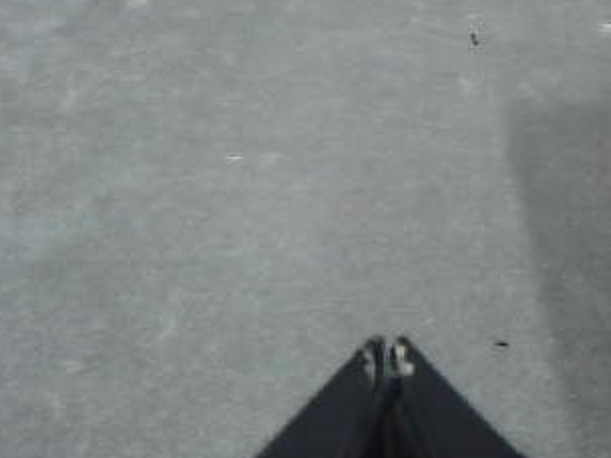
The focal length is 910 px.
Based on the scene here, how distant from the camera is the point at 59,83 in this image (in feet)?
1.638

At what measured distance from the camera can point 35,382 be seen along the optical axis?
12.25 inches

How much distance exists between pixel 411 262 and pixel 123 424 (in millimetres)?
119

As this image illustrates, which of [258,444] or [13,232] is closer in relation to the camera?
[258,444]

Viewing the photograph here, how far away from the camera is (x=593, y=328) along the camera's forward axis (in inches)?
12.03

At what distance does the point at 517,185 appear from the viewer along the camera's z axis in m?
0.381

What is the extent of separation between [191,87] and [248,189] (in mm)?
109

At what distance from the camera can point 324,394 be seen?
0.366 ft

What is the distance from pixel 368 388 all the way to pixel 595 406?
187mm

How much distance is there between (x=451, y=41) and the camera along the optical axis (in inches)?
19.91

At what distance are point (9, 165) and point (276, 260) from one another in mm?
150

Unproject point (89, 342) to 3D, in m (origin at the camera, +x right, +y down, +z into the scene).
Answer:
(-0.074, 0.039, 0.325)

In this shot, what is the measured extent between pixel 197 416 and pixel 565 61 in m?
0.290

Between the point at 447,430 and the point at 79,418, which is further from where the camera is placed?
the point at 79,418

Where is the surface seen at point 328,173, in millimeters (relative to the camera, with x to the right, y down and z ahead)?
(10, -24, 401)

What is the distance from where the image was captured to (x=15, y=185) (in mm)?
415

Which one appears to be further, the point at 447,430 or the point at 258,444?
the point at 258,444

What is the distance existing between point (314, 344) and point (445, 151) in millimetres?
134

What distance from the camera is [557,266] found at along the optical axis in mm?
334

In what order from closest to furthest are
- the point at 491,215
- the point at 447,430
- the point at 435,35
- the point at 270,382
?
the point at 447,430, the point at 270,382, the point at 491,215, the point at 435,35

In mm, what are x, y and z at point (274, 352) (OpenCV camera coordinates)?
(-10, 41, 311)

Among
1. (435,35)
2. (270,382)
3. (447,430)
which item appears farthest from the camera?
(435,35)

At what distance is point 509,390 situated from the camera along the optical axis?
28.6 centimetres
